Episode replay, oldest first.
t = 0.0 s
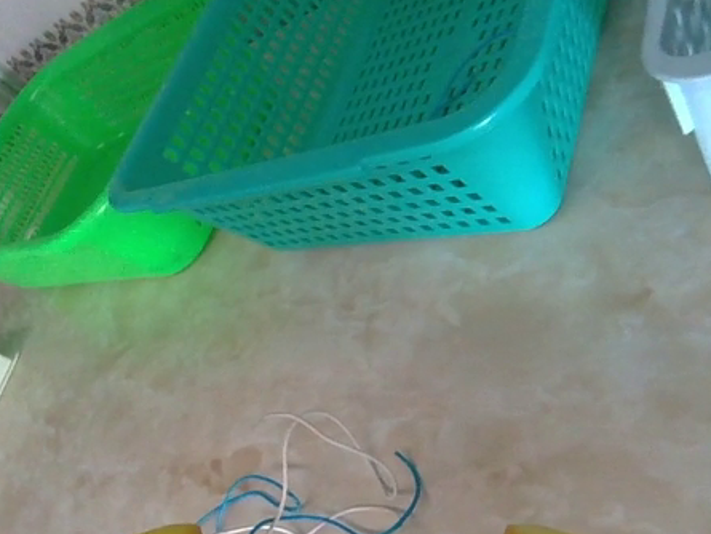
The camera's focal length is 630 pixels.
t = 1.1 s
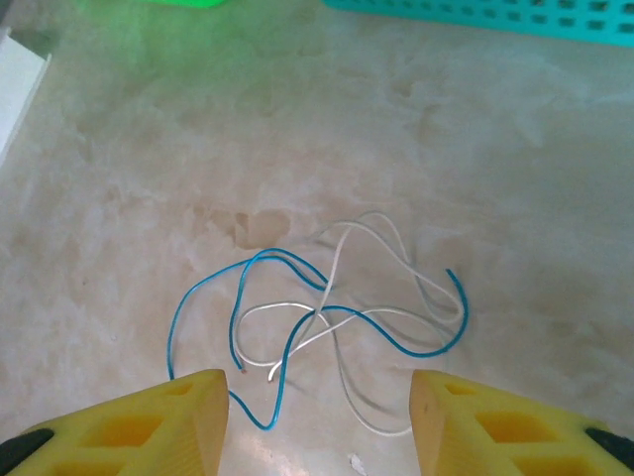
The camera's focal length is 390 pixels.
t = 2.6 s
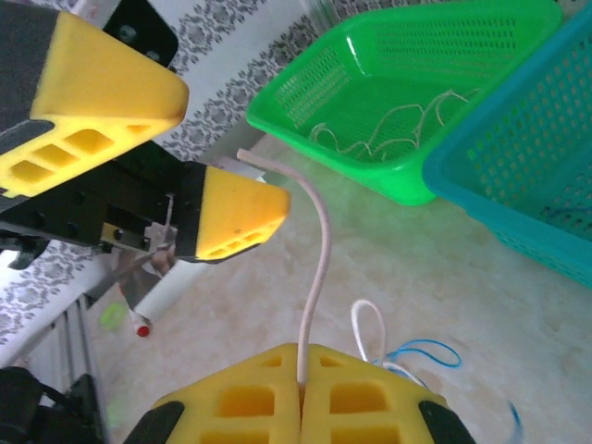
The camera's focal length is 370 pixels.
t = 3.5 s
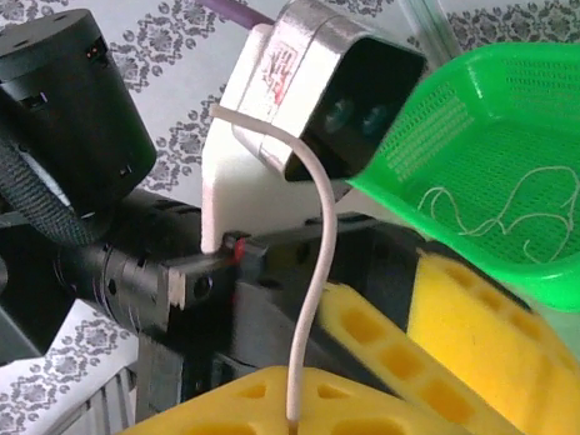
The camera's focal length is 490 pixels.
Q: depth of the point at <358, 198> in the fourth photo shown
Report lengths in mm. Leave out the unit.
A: 735
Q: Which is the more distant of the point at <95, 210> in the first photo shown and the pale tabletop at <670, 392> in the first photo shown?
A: point at <95, 210> in the first photo shown
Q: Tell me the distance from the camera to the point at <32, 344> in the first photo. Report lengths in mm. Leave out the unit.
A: 576
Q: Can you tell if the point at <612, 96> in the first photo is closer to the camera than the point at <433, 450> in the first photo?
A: no
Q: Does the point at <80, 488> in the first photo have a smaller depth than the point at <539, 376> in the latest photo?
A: no
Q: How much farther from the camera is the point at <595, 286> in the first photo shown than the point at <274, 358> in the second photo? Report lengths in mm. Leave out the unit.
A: 68
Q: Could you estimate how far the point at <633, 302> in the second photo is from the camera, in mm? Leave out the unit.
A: 141
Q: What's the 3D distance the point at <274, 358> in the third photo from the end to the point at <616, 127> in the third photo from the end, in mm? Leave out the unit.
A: 184
